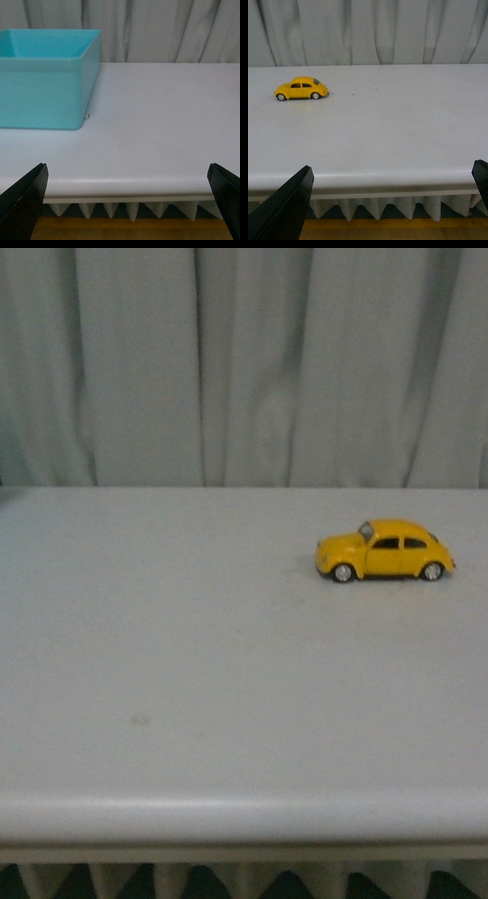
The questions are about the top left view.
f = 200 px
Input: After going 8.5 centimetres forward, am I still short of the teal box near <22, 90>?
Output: Yep.
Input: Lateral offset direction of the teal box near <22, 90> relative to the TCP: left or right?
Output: Confirmed: left.
